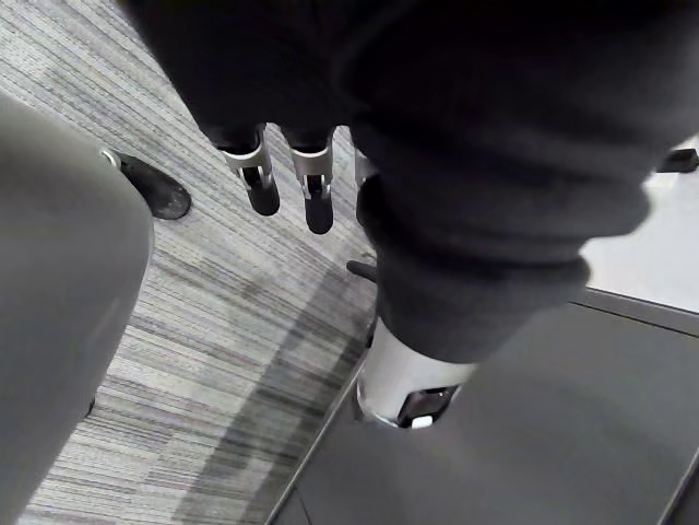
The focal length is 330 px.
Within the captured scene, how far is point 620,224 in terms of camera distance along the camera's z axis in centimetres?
6.1

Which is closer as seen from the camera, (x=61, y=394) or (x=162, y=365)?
(x=61, y=394)

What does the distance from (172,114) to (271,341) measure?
0.421 meters

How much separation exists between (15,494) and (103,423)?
57.4 cm

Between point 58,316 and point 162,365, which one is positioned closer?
point 58,316

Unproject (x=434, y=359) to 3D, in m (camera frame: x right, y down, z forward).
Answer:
(0.019, 0.022, 0.086)

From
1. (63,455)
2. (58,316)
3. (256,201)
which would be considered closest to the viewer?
(58,316)

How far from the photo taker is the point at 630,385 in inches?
9.64

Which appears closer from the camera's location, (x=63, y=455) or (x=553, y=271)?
(x=553, y=271)

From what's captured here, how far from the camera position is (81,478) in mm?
555

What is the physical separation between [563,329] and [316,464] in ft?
1.126

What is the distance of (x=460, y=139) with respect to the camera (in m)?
0.053

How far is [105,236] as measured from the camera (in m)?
0.112

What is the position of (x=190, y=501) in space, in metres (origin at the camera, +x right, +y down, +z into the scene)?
(-0.335, 0.447, 0.662)

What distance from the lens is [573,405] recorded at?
0.265 metres

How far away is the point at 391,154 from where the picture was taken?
62 millimetres

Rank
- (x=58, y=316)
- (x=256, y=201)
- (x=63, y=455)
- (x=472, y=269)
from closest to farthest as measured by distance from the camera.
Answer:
(x=472, y=269)
(x=58, y=316)
(x=256, y=201)
(x=63, y=455)

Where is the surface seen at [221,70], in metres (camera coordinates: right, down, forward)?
(-0.029, -0.043, 0.070)

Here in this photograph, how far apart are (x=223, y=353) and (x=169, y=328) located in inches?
4.09

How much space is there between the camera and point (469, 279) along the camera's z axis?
2.58 inches

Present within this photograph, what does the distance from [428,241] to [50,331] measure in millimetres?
110

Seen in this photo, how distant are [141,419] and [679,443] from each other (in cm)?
70.5

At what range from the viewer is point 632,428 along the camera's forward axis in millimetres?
233
